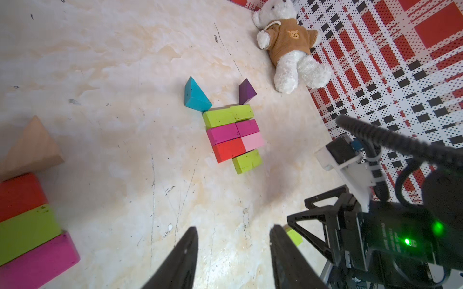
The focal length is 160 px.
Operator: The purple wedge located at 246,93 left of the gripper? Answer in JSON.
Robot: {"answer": false}
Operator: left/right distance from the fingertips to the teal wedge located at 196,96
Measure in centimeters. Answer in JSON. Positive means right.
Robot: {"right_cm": -6.3}
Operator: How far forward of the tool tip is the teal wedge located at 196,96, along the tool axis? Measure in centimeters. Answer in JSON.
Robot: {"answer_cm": 21.0}
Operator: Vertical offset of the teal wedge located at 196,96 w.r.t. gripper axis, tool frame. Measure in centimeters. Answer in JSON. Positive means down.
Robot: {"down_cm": -3.0}
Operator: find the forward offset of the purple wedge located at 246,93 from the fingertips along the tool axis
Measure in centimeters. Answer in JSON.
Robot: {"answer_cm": 30.3}
